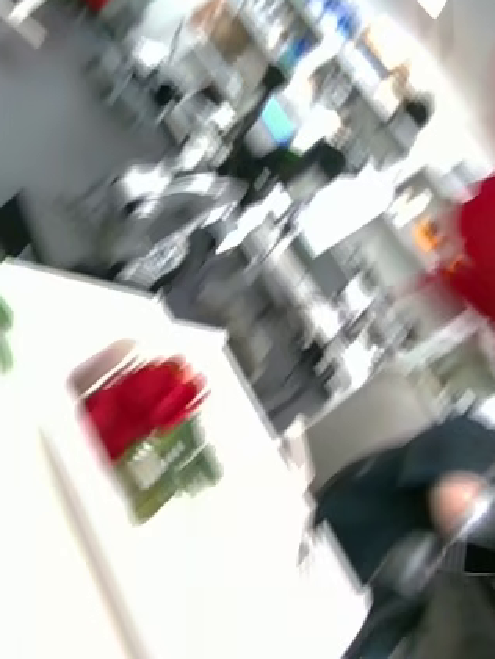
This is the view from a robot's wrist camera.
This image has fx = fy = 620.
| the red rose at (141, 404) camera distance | 61.7 centimetres. |
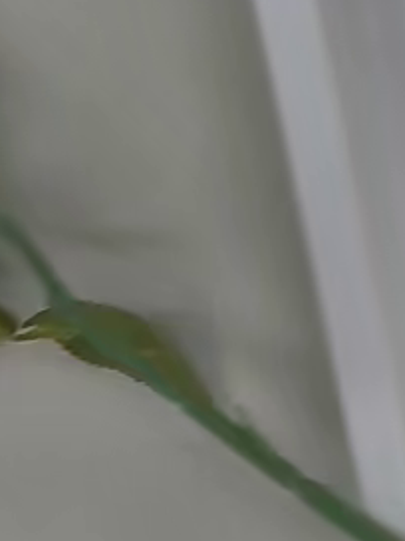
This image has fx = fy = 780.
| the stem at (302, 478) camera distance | 21.7 centimetres. |
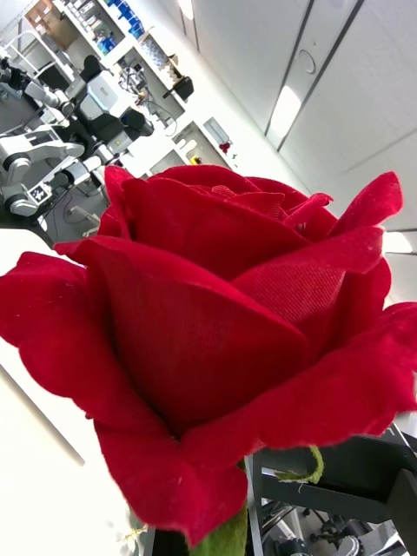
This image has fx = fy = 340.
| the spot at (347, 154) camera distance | 374.3 centimetres. |
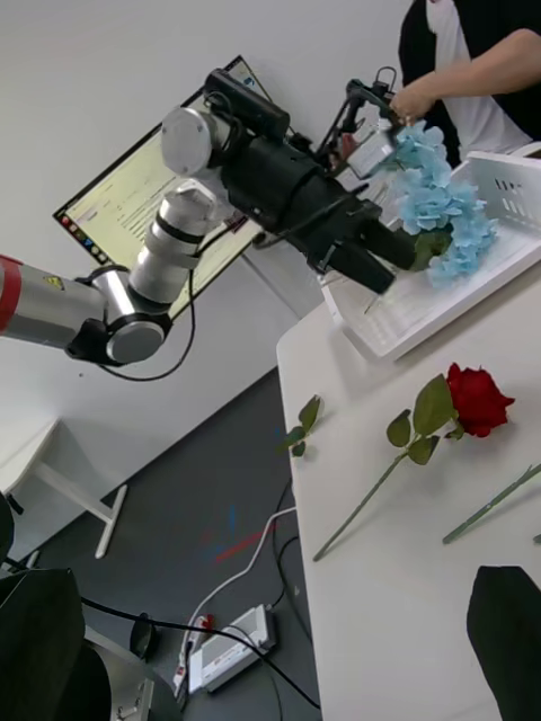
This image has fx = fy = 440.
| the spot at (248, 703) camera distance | 133.7 centimetres. |
